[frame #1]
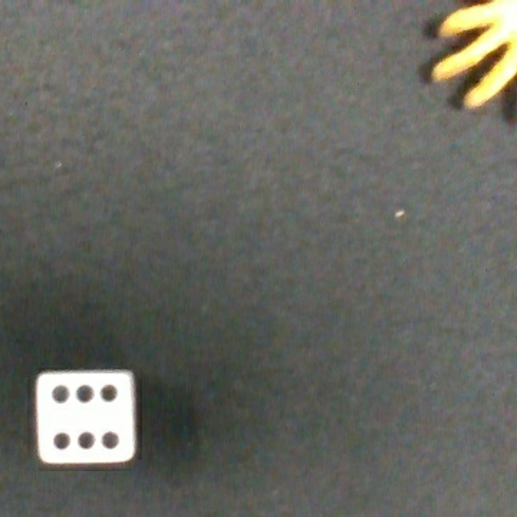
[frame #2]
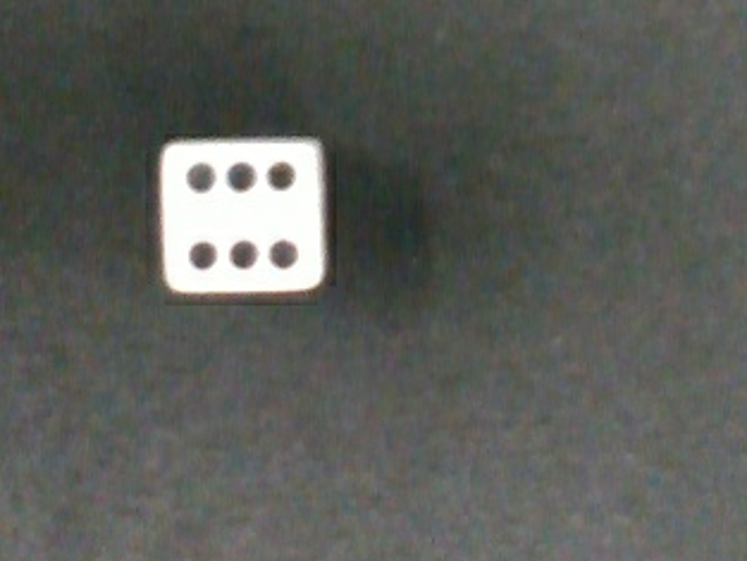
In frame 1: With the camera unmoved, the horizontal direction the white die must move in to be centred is right.
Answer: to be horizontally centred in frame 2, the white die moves right.
